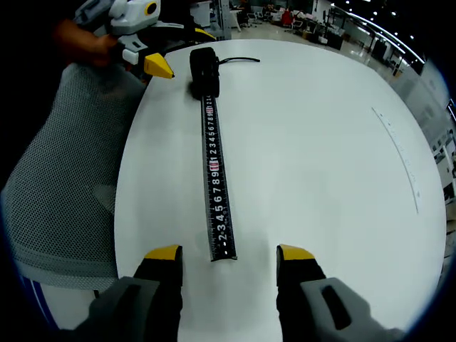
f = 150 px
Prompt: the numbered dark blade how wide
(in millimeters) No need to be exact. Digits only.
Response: 24

